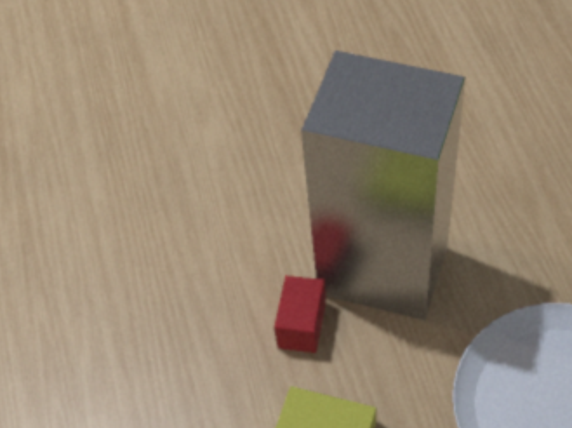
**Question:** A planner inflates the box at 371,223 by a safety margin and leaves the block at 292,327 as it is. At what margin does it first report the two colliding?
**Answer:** 4 mm

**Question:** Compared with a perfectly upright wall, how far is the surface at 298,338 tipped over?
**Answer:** 2 deg

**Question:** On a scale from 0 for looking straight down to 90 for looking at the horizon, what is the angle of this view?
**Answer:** 37 deg

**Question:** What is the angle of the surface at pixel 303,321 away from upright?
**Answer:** 88 deg

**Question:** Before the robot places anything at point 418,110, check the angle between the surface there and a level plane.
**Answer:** 0 deg

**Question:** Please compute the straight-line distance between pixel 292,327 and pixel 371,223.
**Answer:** 95 mm

